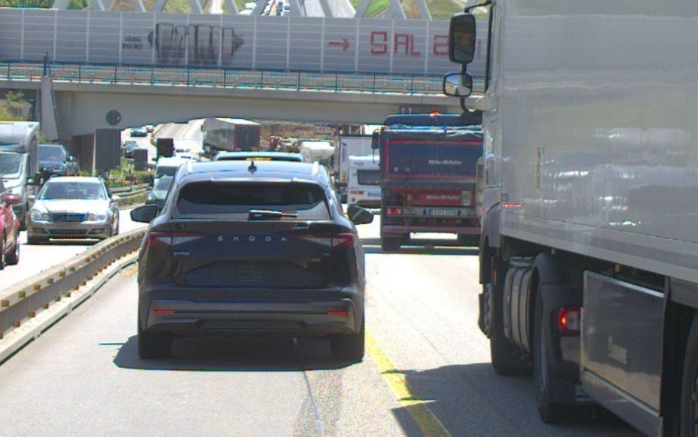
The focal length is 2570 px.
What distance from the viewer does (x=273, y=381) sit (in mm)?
18856

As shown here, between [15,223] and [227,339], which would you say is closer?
[227,339]

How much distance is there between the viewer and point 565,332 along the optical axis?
1585 centimetres

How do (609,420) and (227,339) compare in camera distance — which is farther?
(227,339)

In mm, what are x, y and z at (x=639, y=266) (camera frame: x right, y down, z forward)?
(1371, 227, 12237)

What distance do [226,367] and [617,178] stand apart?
7.28 metres

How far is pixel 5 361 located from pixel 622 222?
703 centimetres

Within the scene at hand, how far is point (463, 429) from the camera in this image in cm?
1552

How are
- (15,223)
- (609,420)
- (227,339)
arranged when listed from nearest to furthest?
(609,420)
(227,339)
(15,223)

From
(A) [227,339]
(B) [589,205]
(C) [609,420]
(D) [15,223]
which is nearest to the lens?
(B) [589,205]

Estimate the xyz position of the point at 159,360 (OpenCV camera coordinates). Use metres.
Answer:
(-1.50, 1.11, 20.29)

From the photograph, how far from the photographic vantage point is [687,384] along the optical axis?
36.5ft

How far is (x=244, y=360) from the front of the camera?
67.7ft

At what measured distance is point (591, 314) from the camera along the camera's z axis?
586 inches

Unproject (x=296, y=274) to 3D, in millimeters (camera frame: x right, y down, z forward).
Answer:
(-396, 424, 19379)

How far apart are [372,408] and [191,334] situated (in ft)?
10.2

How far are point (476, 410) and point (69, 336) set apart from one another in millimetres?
7170

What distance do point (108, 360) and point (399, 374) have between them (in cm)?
225

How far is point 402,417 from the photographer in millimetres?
16236

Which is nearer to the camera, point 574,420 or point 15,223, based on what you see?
point 574,420

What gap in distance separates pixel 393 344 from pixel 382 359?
2.67 meters

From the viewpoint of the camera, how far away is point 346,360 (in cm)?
2083

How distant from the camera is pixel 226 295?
761 inches
